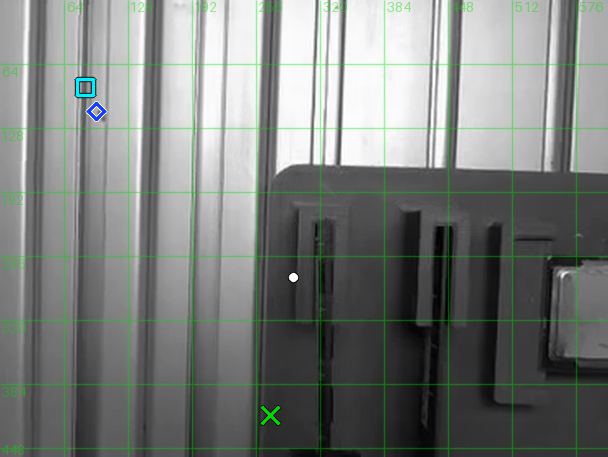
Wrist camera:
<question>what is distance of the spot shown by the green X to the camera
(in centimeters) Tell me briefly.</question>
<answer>21.0 centimetres, roughly.</answer>
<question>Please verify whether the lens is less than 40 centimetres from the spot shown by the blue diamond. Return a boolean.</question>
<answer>true</answer>
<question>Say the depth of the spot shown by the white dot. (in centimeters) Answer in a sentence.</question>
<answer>It's 21.0 centimetres away.</answer>
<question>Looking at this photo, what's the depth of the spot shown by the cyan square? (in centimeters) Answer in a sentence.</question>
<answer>The spot shown by the cyan square sits about 21.6 centimetres away.</answer>
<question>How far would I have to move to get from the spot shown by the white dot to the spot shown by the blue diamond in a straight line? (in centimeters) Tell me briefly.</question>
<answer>Just about 8.6 centimetres.</answer>
